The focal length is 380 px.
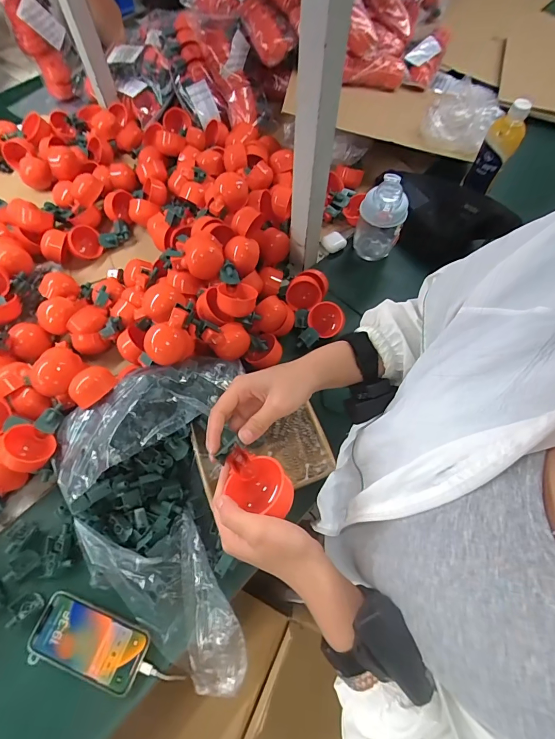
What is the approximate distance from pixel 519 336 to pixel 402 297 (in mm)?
488

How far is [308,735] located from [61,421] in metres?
0.639

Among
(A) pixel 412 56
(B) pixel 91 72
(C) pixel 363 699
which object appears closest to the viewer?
(C) pixel 363 699

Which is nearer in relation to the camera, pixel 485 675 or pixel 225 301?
pixel 485 675

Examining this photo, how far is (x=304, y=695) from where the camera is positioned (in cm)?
61.5

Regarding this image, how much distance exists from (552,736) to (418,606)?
81mm

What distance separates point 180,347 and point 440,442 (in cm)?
38.8

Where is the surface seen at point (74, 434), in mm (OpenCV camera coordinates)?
(-280, 90, 521)

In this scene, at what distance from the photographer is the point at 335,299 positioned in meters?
0.727

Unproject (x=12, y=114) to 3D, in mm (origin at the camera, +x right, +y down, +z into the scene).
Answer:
(-674, -651, 960)

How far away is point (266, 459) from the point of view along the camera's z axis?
366 mm

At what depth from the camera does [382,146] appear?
0.797 meters

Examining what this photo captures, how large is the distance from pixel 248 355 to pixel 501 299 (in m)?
0.428

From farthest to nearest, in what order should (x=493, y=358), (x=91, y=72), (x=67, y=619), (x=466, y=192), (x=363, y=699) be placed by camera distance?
(x=91, y=72) > (x=466, y=192) > (x=67, y=619) > (x=363, y=699) > (x=493, y=358)

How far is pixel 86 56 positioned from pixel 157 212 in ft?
1.232

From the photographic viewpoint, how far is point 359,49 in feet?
2.866

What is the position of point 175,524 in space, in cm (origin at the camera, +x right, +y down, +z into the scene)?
(-14.6, 22.2, 54.0)

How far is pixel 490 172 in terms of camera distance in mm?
726

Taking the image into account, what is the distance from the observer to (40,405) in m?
0.572

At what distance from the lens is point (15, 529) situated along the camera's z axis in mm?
546

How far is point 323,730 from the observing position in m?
0.625

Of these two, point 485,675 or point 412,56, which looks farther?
point 412,56

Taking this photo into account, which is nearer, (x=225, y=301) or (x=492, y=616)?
(x=492, y=616)
